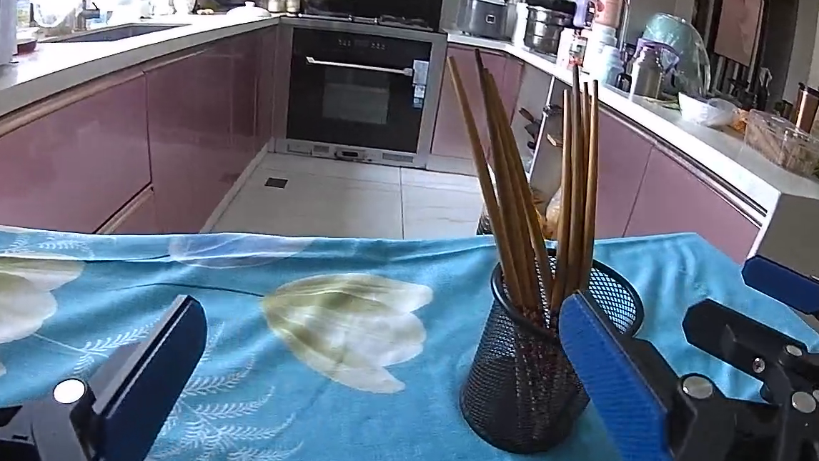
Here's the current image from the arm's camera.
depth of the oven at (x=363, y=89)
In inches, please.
About 95.3 inches.

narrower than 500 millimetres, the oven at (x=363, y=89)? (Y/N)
N.

